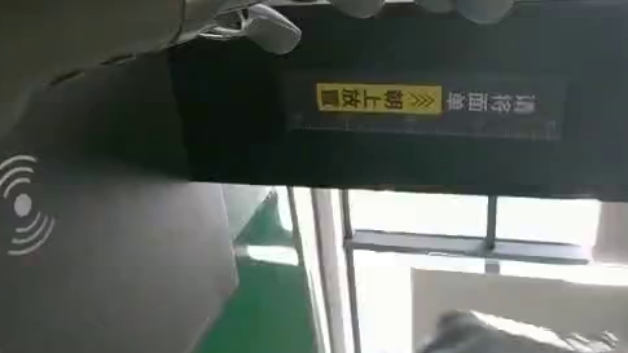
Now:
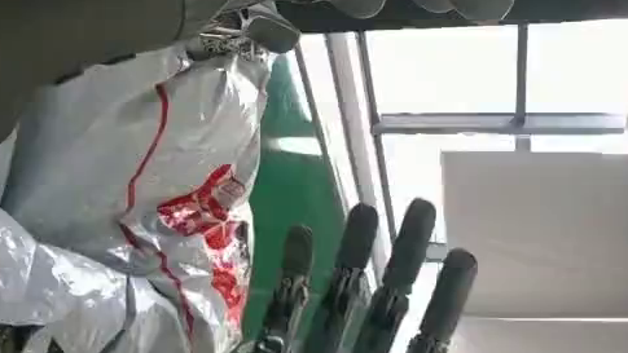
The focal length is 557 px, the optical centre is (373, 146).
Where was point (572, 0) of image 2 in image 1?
[526, 182]
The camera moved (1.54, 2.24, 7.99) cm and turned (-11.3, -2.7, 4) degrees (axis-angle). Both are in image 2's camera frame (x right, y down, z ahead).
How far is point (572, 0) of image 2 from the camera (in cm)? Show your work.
Same point in image 1: (526, 182)
Lens distortion: small
Without the rotation = (526, 182) rotated by (11.3, 2.7, -4) degrees = (554, 59)
Parallax in y = 59 − 0 = 59 px
Pixels from centre = 59 − 146 = -87 px
Depth = (focal length × move down − pixels from centre × move ahead) / parallax = (557 × 2.24 − (-87) × 7.99) / 59 = (1247.68 − (-695.13)) / 59 = 1942.81 / 59 = 32.9 cm
